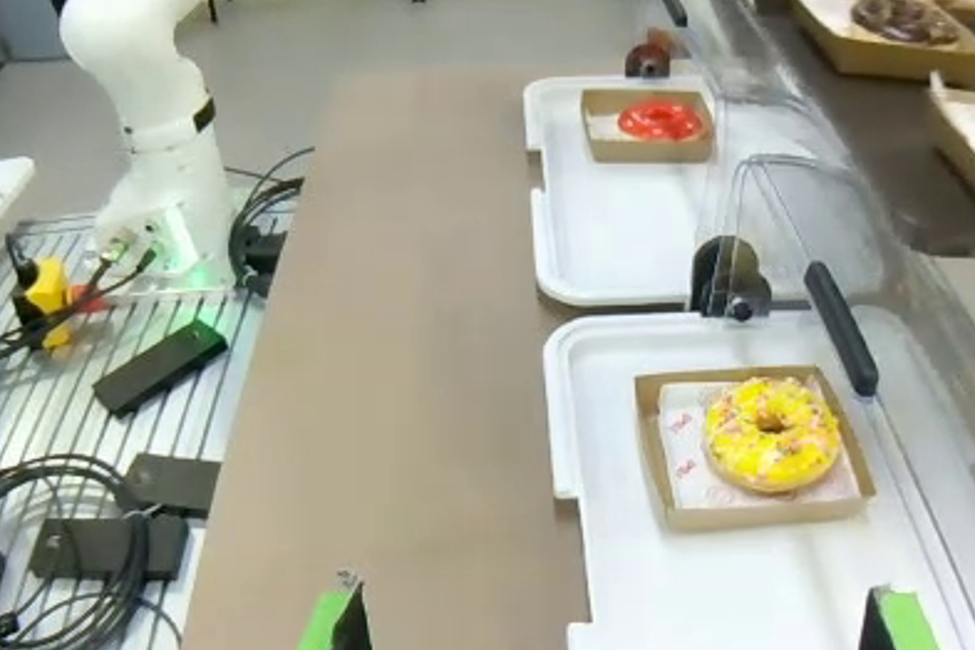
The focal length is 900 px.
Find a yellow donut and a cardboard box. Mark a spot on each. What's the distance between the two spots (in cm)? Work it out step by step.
Yellow donut: at (775, 442), depth ≈ 59.4 cm
Cardboard box: at (775, 512), depth ≈ 57.0 cm
Difference across the image ≈ 4.4 cm
Depth difference = 59.4 − 57.0 = 2.4 cm
Distance = √(difference across the image² + depth difference²) = √(4.4² + 2.4²) = 5.0 cm
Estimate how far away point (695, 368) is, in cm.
67.9
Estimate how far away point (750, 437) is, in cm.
60.0
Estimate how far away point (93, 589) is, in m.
0.689
